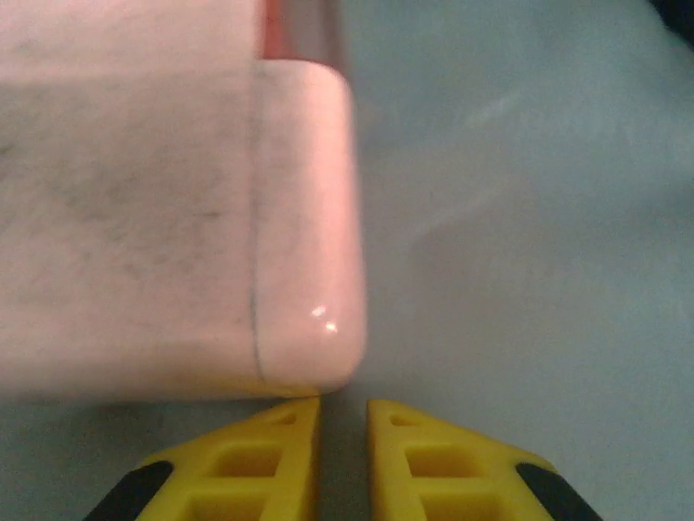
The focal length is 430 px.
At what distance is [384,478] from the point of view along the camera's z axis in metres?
0.061

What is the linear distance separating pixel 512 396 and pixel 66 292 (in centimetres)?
9.4

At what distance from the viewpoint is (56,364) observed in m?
0.069

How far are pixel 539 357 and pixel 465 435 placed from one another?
1.55 inches

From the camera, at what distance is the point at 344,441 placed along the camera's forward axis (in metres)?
0.095

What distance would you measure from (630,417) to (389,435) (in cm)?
6.3

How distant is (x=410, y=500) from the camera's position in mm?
55

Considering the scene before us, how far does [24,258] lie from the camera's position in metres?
0.073

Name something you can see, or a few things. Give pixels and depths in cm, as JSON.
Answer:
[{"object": "pink block", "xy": [163, 195], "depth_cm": 7.7}]

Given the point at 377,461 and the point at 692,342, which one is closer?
the point at 377,461

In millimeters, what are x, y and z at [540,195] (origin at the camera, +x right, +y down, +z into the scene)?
(53, -18, 113)

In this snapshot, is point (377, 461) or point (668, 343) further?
point (668, 343)

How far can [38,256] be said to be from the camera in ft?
0.240

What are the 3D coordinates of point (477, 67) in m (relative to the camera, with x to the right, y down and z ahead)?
(0.040, -0.057, 0.123)

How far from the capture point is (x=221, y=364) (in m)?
0.070

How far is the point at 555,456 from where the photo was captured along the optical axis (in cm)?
9.5

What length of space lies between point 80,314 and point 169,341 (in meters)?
0.016

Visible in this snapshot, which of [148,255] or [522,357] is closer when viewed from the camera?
[148,255]
